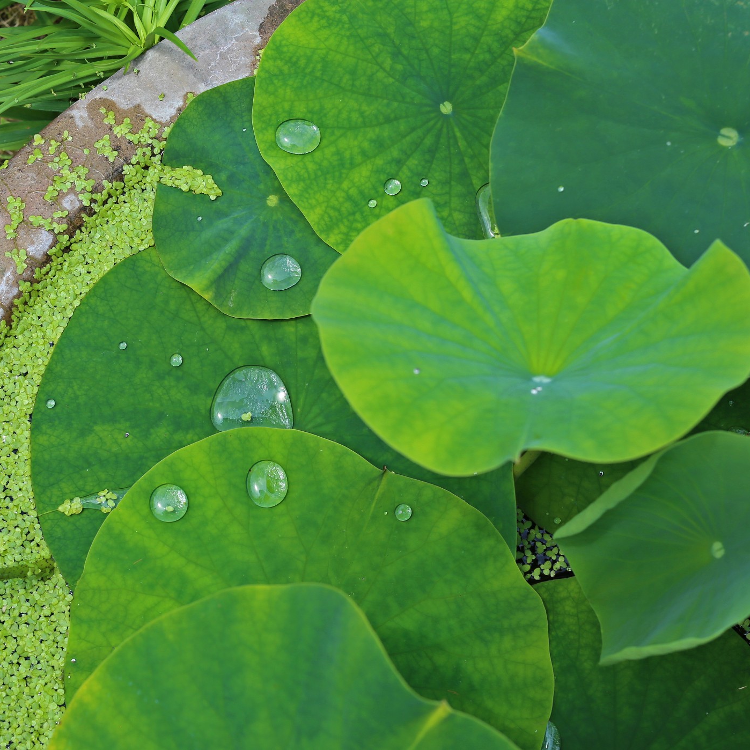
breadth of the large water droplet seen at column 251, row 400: 0.04 m
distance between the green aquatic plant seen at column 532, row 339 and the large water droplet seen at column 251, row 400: 0.14 m
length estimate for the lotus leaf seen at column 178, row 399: 0.23 m
